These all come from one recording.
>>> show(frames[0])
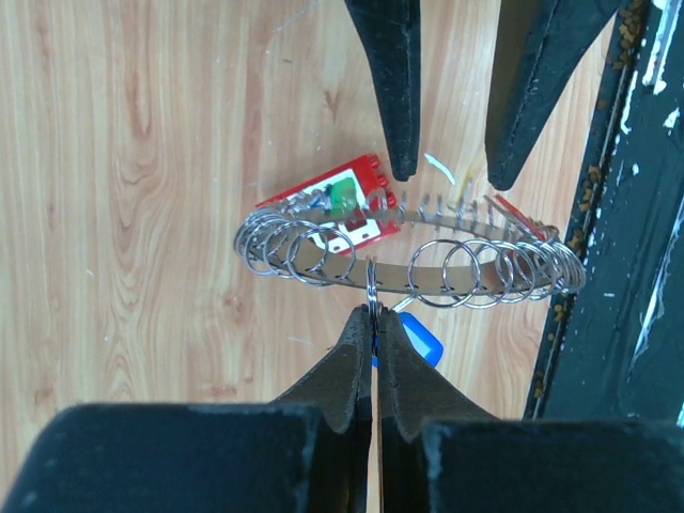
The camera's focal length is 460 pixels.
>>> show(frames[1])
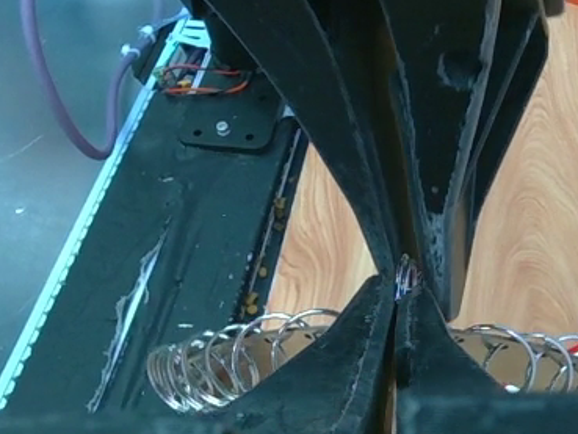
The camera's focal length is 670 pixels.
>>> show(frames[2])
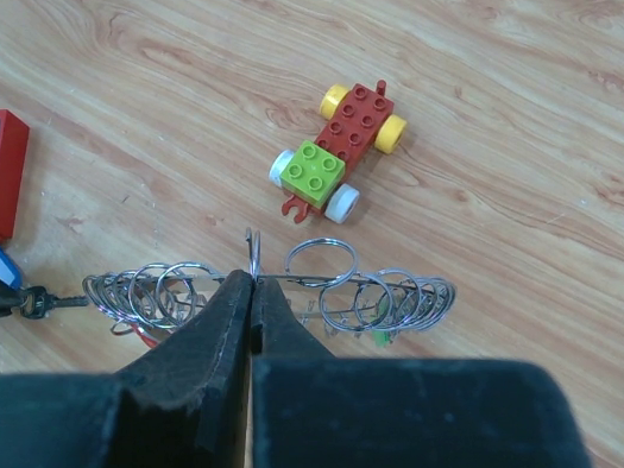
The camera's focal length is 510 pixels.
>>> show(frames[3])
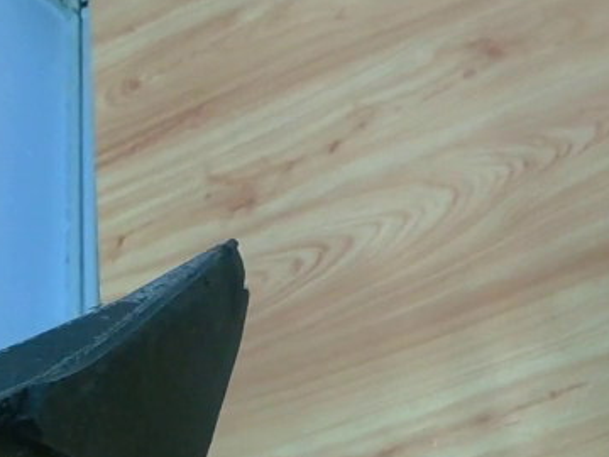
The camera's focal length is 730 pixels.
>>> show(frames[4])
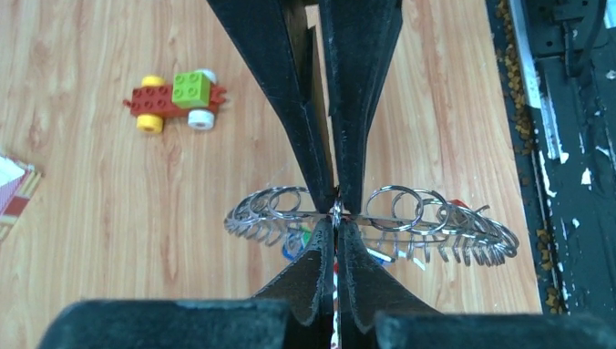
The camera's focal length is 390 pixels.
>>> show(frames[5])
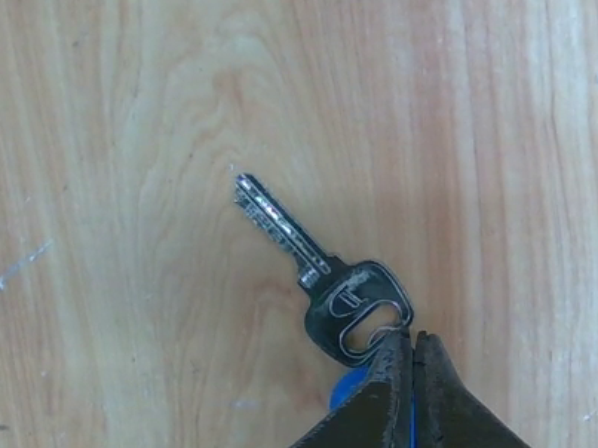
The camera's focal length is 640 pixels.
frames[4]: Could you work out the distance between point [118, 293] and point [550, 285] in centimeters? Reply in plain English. That's roughly 43.4 cm.
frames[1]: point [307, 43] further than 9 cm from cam Yep.
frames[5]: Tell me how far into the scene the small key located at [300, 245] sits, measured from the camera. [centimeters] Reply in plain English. It's about 15.6 cm away.
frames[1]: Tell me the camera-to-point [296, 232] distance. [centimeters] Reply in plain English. Point [296, 232] sits about 46.8 cm away.
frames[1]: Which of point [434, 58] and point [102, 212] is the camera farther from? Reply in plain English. Point [102, 212] is deeper.
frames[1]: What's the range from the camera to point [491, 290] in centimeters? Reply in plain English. 41.2 cm from the camera.
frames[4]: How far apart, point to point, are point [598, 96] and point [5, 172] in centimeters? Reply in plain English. About 65.1 cm.
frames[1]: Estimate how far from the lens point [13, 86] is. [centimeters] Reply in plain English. 59.5 cm.
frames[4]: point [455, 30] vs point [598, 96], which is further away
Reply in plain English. That would be point [455, 30].
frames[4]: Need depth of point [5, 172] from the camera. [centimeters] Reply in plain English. 48.8 cm or so.
